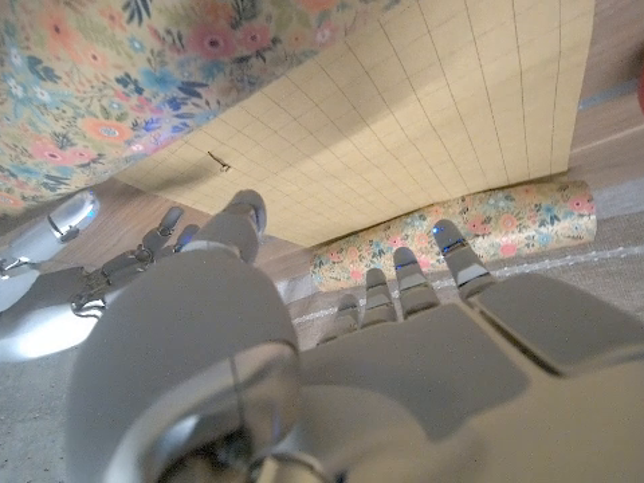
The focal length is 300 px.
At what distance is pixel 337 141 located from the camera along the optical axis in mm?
286

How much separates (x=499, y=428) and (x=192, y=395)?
0.051 m

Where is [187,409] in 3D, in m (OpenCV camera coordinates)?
(-0.019, 0.022, 0.042)

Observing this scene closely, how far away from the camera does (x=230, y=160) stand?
0.303 meters

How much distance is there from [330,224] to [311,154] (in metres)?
0.155

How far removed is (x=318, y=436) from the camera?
0.054 m

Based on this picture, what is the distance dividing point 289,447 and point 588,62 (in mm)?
304

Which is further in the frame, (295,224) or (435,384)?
(295,224)

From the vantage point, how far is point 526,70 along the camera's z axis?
0.226 m

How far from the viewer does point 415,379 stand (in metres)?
0.061

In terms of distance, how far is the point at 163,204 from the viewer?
37.2cm

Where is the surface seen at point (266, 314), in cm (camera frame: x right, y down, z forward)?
(-1.0, 1.2, 5.1)

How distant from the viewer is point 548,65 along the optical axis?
0.223m

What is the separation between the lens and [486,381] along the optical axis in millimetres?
56

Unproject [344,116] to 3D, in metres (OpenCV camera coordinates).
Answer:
(0.019, -0.098, 0.258)

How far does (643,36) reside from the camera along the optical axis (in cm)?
20.9

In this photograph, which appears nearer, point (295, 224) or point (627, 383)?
point (627, 383)

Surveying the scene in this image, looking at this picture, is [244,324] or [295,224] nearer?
[244,324]

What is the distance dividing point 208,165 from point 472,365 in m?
0.305
